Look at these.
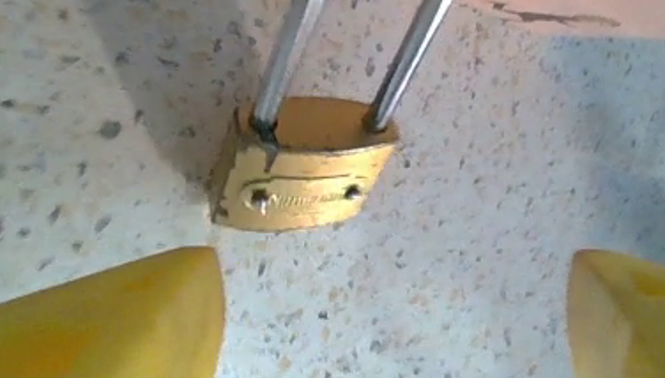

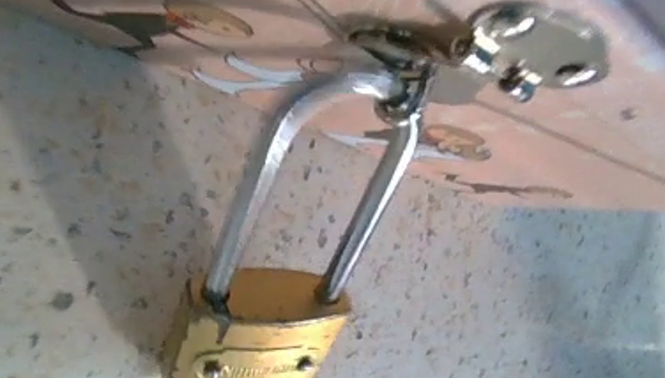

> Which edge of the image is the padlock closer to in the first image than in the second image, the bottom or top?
top
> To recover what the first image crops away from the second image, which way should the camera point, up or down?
up
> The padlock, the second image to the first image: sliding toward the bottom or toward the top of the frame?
toward the top
